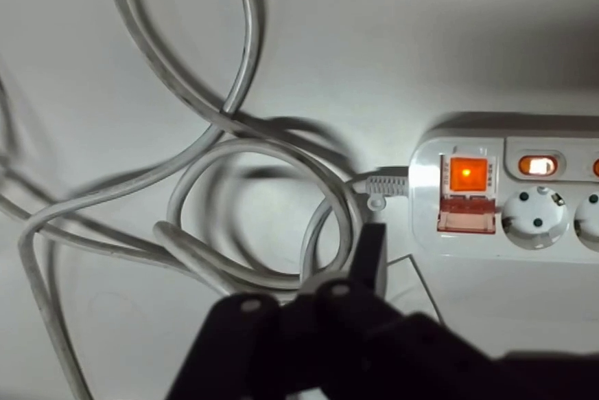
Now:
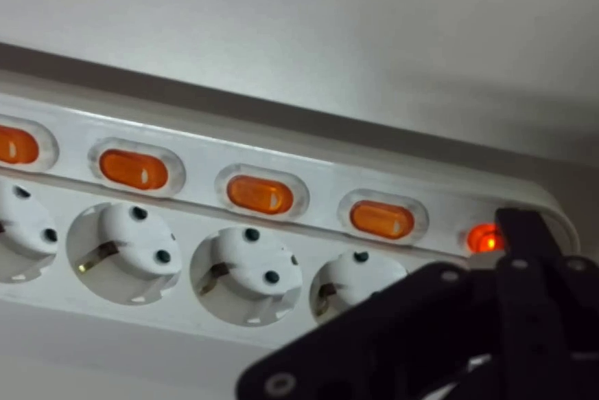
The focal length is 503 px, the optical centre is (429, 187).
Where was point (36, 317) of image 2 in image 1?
[558, 289]
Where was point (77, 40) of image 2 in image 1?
out of view
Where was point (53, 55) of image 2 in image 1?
[588, 117]
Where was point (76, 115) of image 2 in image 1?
out of view
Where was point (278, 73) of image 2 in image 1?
out of view
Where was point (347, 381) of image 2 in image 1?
on the gripper
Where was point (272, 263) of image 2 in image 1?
out of view
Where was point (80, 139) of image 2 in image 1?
out of view
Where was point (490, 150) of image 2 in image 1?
out of view
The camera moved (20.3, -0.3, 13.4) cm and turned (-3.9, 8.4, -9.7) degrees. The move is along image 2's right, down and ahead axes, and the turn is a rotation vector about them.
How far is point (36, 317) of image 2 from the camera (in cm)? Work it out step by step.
Match in image 1: (558, 289)
Lens distortion: small
Without the rotation = (558, 289) rotated by (3.9, -8.4, 9.7) degrees = (466, 265)
Disparity in x = 466 - 36 = 430 px
Pixels from centre = 466 - 429 = 37 px
Depth = (focal length * move right - pixels from centre * move ahead) / disparity = (503 * 20.3 - 37 * 13.4) / 430 = (10210.9 - 495.8) / 430 = 9715.1 / 430 = 22.6 cm
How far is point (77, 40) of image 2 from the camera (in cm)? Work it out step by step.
Match in image 1: out of view, so can't triangulate
Depth by eye: about 18.9 cm
